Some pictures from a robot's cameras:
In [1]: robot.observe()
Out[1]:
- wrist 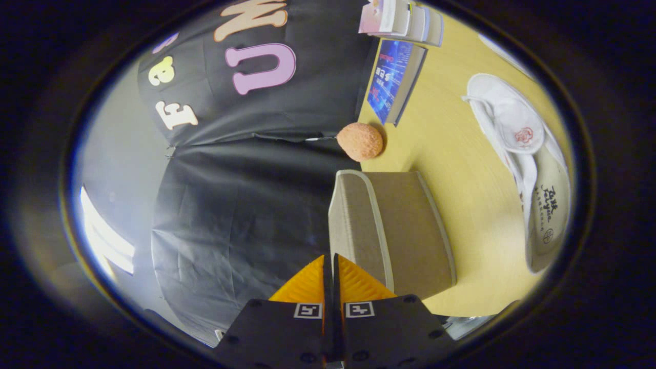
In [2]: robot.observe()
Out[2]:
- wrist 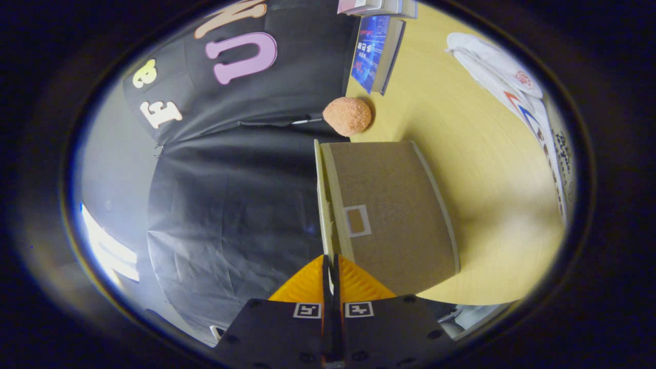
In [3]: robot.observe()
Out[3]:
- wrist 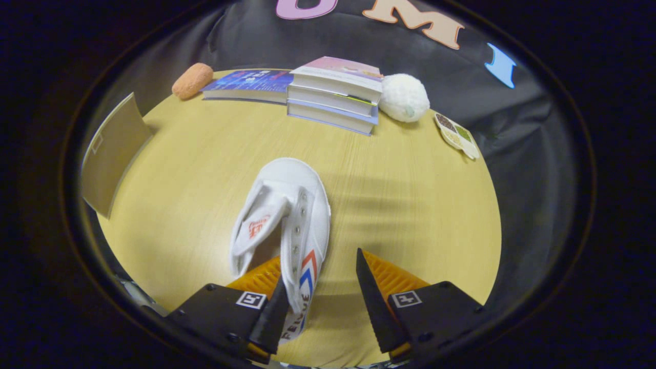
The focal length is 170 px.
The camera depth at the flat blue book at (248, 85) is 282mm.
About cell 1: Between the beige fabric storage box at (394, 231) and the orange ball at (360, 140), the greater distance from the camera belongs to the orange ball.
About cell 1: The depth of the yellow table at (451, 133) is 211mm.
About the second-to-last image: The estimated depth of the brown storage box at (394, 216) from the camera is 187mm.
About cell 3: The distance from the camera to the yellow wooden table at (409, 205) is 236mm.
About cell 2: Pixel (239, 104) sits 645mm from the camera.
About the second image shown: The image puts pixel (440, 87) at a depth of 165mm.
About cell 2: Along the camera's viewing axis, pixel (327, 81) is 621mm out.
